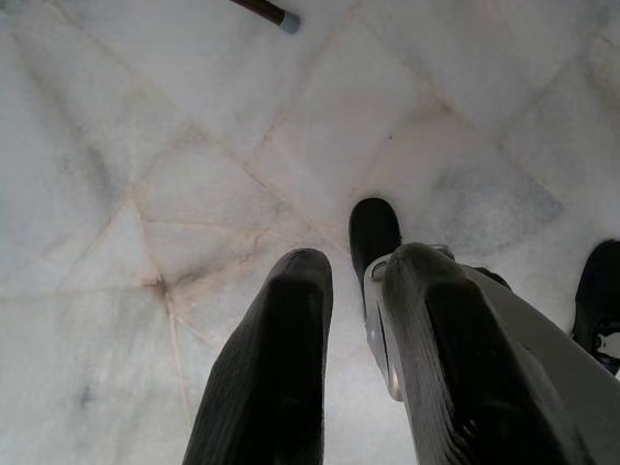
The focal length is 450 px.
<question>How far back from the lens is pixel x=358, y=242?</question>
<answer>0.629m</answer>
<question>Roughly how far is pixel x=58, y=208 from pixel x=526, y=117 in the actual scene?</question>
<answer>0.705m</answer>
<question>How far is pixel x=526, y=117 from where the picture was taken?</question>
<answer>0.622m</answer>
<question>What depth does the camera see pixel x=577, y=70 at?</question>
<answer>0.614m</answer>
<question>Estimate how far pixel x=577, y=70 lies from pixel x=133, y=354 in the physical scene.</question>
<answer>0.776m</answer>
